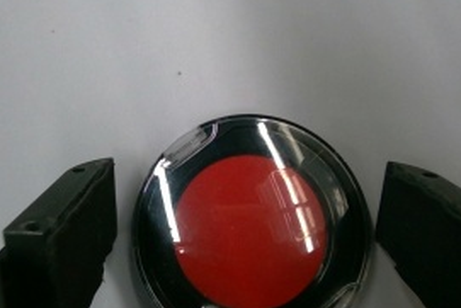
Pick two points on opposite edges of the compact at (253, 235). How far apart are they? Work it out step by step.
True span ≈ 6.1 cm
Endpoints: (145, 181), (359, 288)
Apparent span = sqrt((359 - 145)^2 + (288 - 181)^2) = 239 px
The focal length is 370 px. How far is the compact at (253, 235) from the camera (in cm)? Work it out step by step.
Depth = focal length * true span / apparent span = 370 * 6.1 / 239 = 9.4 cm
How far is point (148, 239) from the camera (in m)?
0.095
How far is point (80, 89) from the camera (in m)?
0.112
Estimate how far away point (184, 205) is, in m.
0.097
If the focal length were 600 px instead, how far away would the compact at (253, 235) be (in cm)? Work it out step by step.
Depth = focal length * true span / apparent span = 600 * 6.1 / 239 = 15.3 cm
